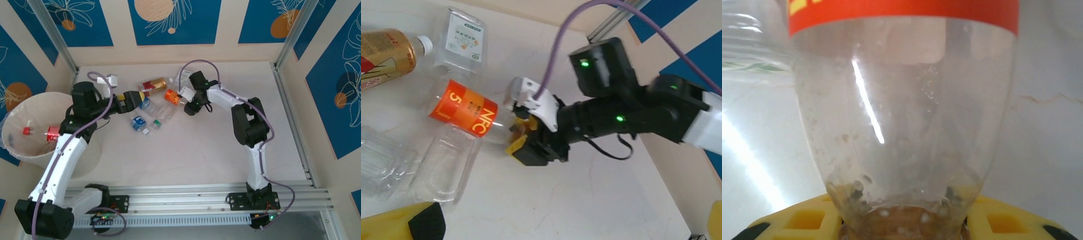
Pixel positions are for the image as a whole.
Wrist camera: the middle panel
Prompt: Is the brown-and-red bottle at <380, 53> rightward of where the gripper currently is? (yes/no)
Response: No.

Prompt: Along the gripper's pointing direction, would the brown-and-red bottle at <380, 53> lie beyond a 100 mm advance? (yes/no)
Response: Yes.

